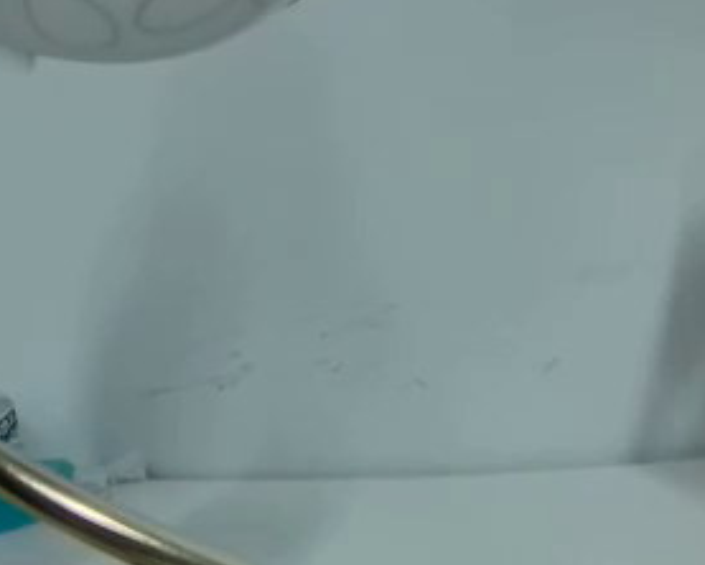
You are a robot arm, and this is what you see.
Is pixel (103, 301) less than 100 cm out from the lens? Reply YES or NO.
YES
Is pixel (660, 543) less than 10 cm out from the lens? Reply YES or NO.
NO
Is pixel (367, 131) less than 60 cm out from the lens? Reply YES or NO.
YES
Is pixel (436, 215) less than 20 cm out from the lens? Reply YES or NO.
NO
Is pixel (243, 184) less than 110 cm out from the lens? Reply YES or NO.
YES
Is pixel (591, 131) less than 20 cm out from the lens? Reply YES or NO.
NO
